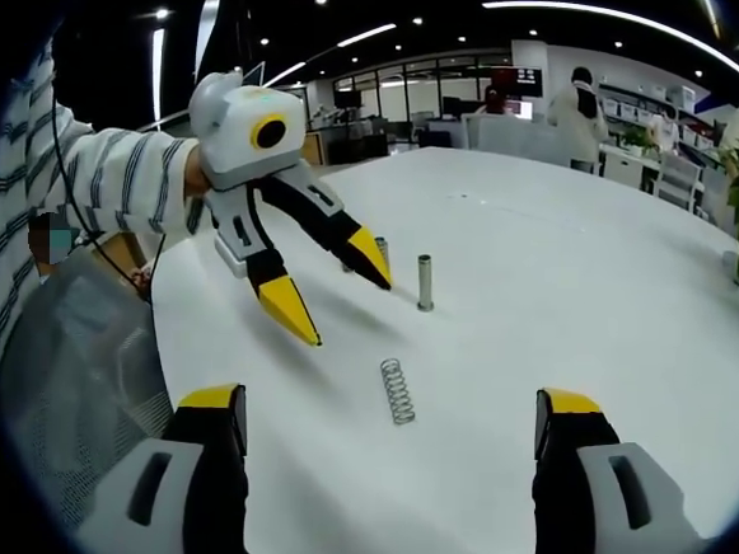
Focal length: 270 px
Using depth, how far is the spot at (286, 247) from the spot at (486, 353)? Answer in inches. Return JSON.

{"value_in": 13.4}

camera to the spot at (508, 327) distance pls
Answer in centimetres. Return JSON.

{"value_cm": 22.8}

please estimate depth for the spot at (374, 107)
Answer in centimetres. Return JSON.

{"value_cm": 516.3}

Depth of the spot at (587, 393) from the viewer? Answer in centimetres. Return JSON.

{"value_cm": 14.9}

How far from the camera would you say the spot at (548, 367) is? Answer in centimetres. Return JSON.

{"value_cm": 18.1}

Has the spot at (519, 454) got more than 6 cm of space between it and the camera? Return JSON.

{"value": true}

